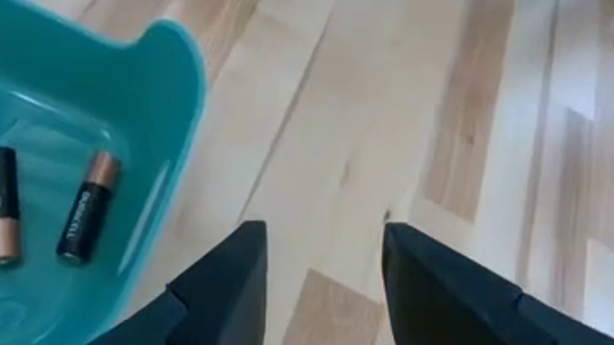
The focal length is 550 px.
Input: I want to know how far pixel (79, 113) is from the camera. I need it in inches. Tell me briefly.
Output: 9.9 inches from the camera.
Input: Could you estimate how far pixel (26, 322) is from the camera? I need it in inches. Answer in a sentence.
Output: Its depth is about 8.3 inches.
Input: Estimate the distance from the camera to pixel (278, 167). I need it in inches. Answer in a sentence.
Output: Its depth is about 11.6 inches.
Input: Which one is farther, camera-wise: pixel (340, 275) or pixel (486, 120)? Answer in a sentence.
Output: The farther one is pixel (486, 120).
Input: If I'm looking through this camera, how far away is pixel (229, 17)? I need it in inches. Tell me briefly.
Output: Looks like 12.5 inches.
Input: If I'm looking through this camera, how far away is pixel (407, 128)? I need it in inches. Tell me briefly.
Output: Looks like 13.5 inches.
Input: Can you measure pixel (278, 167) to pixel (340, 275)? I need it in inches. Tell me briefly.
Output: Roughly 2.6 inches in a straight line.
